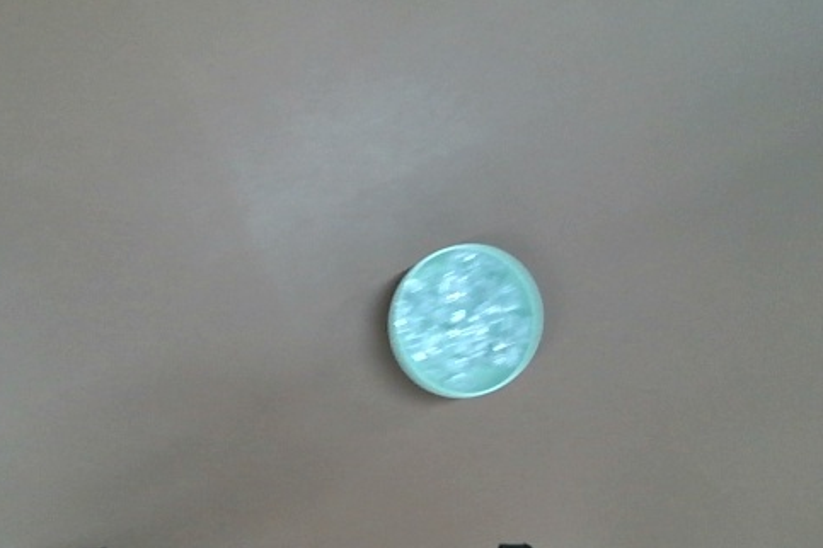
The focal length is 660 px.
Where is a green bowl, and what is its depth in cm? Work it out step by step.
Pixel: (466, 317)
Edge pixels: (389, 320), (542, 320)
Apparent size = 542 - 389 = 153 px
Actual size ≈ 13.8 cm
Depth = focal length · actual size / apparent size = 660 · 13.8 / 153 = 59.5 cm
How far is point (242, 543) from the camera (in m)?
0.624
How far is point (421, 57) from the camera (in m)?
0.611
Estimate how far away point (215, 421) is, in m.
0.612
